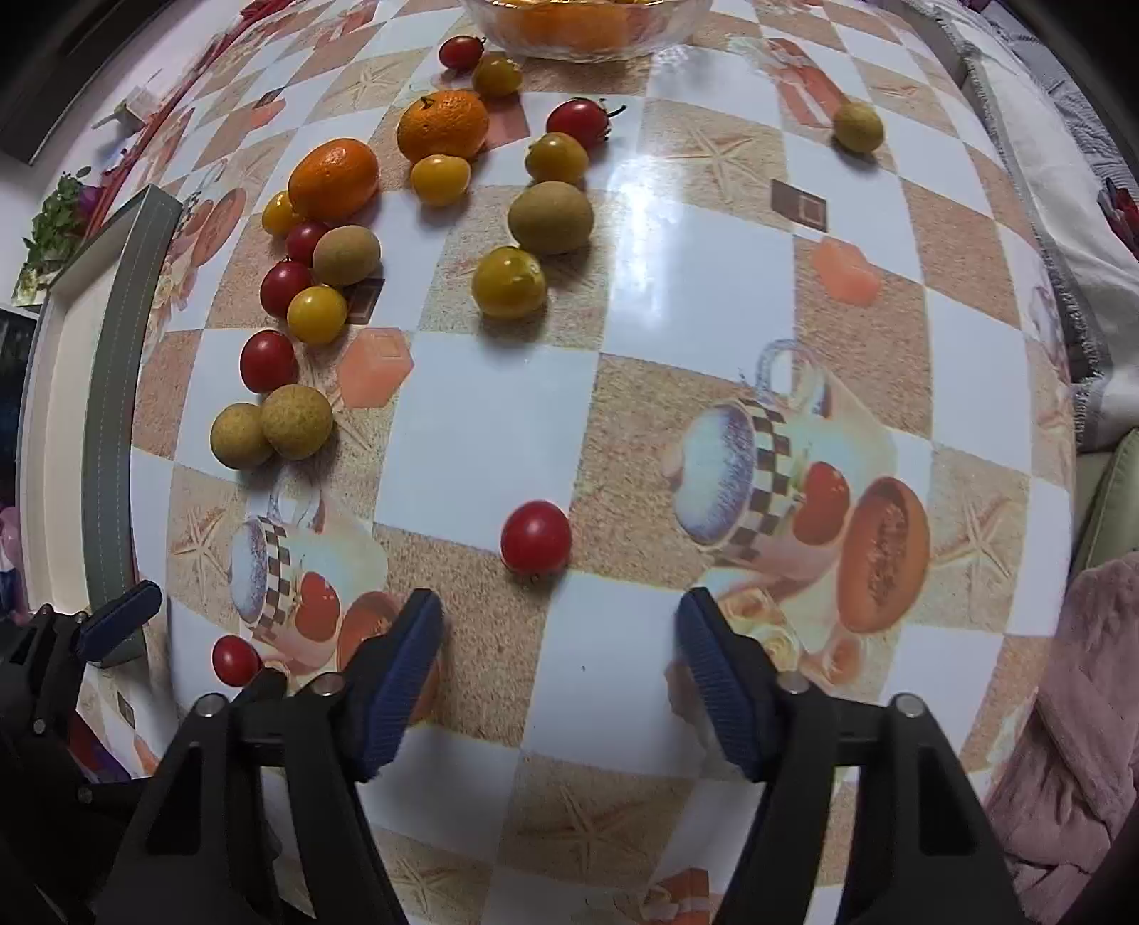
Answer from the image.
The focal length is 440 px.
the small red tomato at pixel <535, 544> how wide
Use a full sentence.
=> The small red tomato at pixel <535, 544> measures 0.019 m across.
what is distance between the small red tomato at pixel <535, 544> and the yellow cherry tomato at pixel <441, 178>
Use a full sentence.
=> The yellow cherry tomato at pixel <441, 178> lies at a distance from the small red tomato at pixel <535, 544> of about 0.129 m.
